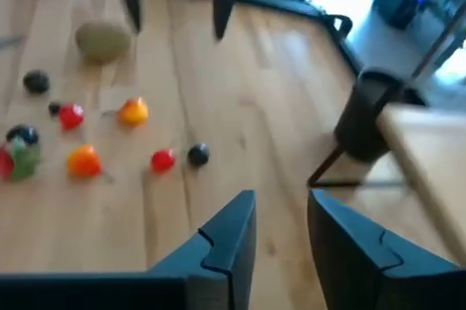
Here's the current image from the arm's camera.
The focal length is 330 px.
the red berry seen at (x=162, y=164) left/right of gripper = left
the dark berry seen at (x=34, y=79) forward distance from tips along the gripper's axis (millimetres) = 262
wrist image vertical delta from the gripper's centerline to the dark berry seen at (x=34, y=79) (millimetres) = up 5
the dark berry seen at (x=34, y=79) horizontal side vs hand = left
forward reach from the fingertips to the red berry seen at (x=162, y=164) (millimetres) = 224
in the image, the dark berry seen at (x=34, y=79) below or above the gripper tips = above
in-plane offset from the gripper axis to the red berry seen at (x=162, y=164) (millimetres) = left 111; down 79
